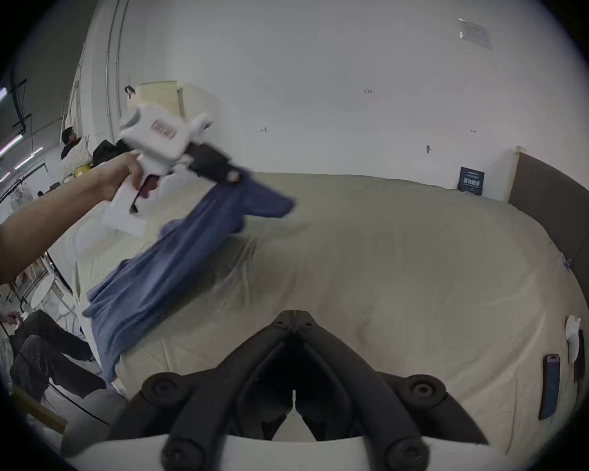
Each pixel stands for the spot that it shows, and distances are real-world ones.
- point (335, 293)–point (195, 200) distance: 750 mm.
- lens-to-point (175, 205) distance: 774 mm.
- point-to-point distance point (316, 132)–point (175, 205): 844 mm.
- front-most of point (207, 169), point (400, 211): Point (207, 169).
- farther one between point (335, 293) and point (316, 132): Point (316, 132).
